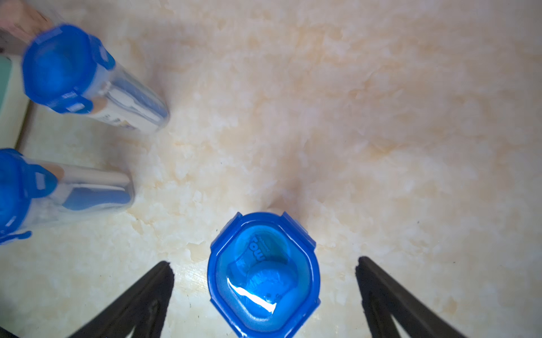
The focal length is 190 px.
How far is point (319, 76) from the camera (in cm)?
31.1
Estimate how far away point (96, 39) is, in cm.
20.4
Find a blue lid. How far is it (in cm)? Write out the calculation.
Location: (262, 269)
Opposite edges: (207, 275), (319, 274)
Size in pixels = √((319 − 207)² + (275 − 274)²) = 112 px
Physical size ≈ 8.6 cm
Depth = focal length × physical size ÷ size in pixels = 190 × 8.6 ÷ 112 = 14.6 cm
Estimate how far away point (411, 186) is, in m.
0.274
